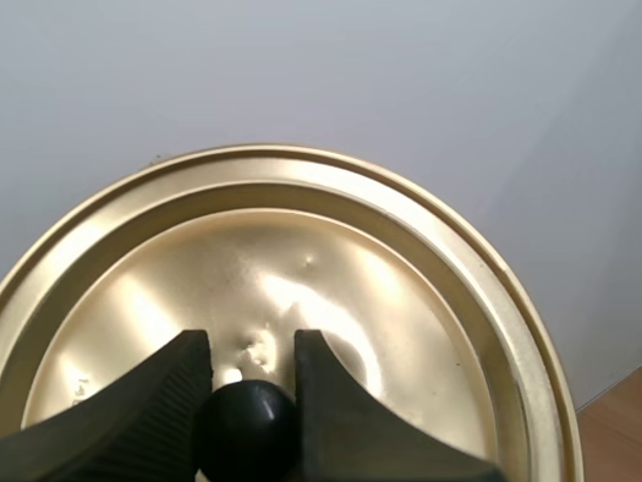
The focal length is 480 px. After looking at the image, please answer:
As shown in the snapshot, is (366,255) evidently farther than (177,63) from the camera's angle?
No

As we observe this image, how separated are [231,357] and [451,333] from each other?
0.217ft

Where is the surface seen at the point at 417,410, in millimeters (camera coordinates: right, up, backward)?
(28, -49, -141)

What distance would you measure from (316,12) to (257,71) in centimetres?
5.3

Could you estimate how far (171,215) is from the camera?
0.487 ft

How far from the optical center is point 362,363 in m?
0.142

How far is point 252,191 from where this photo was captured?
0.148m

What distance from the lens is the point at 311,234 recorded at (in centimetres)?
15.1

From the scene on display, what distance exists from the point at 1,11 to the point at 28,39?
0.015 m

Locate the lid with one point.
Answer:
(393,294)

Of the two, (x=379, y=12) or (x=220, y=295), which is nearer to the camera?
(x=220, y=295)

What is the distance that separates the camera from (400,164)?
0.365 m

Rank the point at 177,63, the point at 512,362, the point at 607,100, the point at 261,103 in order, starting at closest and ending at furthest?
the point at 512,362, the point at 177,63, the point at 261,103, the point at 607,100

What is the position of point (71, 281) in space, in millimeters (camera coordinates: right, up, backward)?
(-75, -12, -140)

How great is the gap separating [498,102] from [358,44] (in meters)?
0.150

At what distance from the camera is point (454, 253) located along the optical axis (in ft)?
0.462

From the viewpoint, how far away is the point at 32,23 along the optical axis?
0.220 meters

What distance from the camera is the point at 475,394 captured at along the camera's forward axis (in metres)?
0.142
